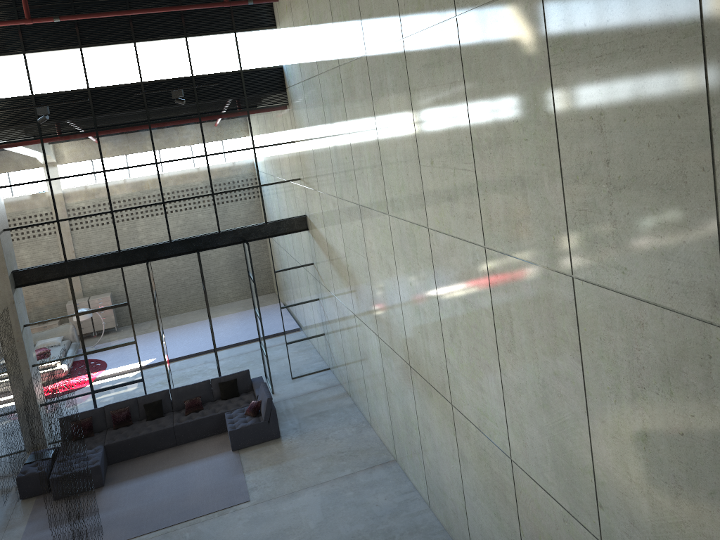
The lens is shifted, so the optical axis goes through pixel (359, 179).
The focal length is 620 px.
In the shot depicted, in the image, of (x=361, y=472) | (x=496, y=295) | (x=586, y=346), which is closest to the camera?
(x=586, y=346)

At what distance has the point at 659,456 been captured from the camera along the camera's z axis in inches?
167

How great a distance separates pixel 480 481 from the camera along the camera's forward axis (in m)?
7.32

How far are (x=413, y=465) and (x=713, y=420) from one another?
691 centimetres

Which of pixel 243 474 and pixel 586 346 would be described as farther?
pixel 243 474

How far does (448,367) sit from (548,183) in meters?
3.59

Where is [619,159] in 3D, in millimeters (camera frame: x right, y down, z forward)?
(1737, -138, 4124)

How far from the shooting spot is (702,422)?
3828mm

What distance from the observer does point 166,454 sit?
12.1 m

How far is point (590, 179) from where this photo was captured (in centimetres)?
444

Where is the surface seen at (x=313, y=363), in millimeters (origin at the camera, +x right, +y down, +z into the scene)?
(-1131, 4434, 14923)

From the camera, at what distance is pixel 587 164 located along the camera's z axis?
4452 mm

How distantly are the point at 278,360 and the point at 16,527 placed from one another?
6861 mm

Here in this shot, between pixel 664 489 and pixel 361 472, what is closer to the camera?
pixel 664 489

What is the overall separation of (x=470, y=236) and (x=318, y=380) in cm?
928

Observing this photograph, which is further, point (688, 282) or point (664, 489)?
point (664, 489)

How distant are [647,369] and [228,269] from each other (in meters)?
19.1

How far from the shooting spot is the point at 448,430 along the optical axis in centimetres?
806

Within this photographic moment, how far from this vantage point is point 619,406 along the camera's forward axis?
4572 millimetres

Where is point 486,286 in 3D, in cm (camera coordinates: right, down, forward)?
(129, 109, 631)

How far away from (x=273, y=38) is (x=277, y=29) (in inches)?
8.4

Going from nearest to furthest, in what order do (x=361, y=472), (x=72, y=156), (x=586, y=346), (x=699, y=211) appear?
(x=699, y=211), (x=586, y=346), (x=361, y=472), (x=72, y=156)

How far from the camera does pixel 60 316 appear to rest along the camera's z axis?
1317cm
